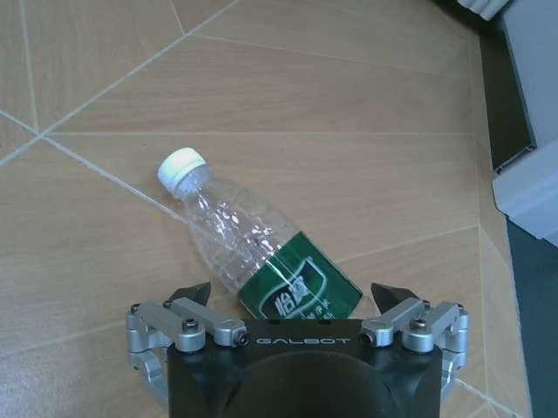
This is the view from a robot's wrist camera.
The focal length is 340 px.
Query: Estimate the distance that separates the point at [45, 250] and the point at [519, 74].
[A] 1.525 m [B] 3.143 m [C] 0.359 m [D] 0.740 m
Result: D
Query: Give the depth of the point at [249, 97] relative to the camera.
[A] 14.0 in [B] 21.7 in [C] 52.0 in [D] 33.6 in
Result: A
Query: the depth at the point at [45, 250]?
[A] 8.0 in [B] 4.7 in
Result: A
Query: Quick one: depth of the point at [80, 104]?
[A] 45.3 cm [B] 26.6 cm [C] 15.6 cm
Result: B
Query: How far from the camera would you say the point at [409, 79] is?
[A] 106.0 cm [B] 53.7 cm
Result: B
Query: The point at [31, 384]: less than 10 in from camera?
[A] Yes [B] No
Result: A
